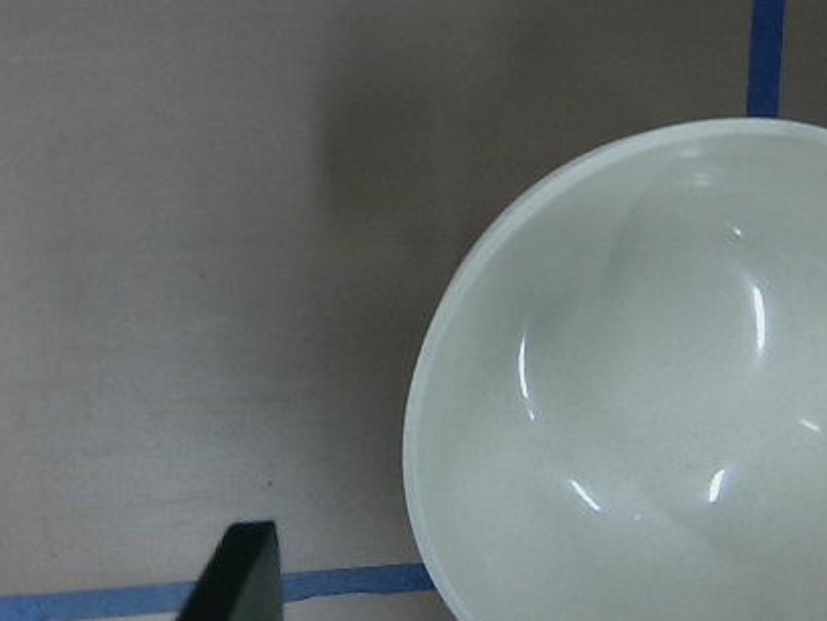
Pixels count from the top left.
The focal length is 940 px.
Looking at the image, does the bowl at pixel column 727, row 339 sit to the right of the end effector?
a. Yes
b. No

a.

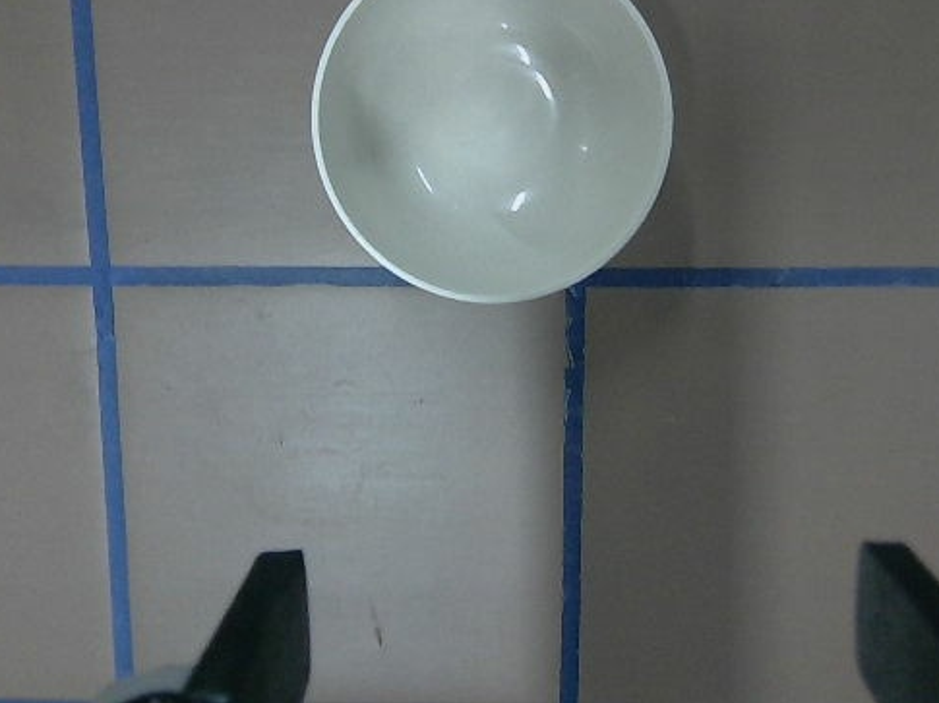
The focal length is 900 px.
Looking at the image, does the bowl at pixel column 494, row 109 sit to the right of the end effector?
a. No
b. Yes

a.

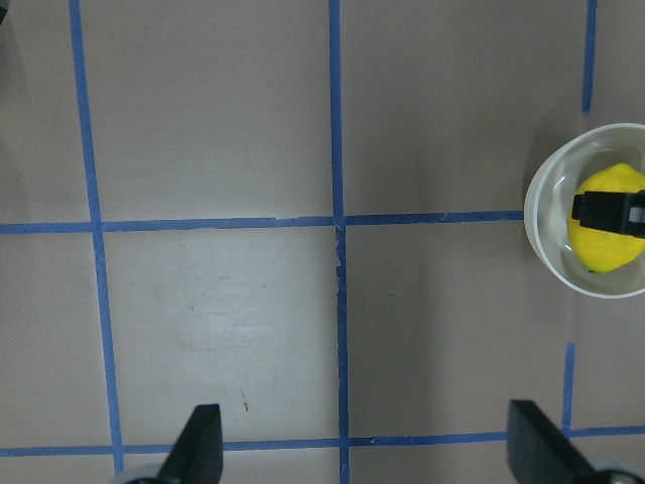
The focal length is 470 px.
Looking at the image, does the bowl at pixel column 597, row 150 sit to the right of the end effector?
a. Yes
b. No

a.

